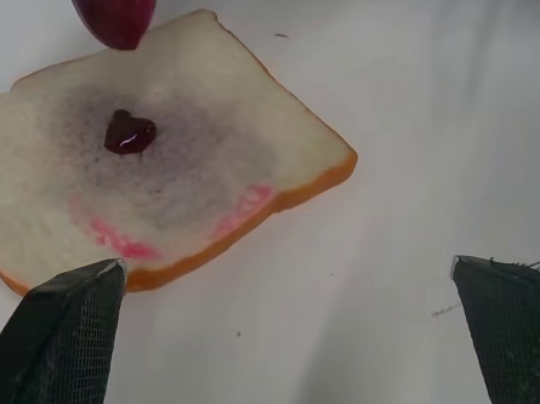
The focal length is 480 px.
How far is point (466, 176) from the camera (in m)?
0.204
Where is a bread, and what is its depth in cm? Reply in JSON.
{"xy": [47, 203], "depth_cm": 15.8}
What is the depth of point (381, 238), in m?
0.181
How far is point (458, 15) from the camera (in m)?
0.267
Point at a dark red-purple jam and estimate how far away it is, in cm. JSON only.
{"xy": [131, 134], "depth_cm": 17.6}
